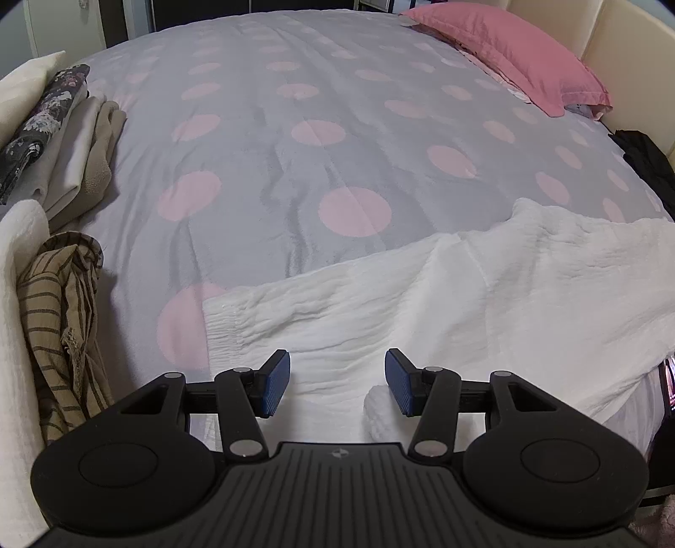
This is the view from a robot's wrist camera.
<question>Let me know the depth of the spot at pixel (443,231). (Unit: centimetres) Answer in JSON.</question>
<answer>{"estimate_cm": 29.9}</answer>
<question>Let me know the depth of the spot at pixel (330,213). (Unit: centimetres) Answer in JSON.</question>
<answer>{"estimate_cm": 29.4}</answer>
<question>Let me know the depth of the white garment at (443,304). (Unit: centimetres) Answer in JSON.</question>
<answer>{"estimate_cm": 21.4}</answer>
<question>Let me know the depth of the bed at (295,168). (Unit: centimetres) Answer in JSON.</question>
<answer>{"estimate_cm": 32.5}</answer>
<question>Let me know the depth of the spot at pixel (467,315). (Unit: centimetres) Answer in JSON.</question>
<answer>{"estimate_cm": 21.2}</answer>
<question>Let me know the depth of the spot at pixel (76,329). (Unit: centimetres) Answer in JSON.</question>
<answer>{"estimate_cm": 13.0}</answer>
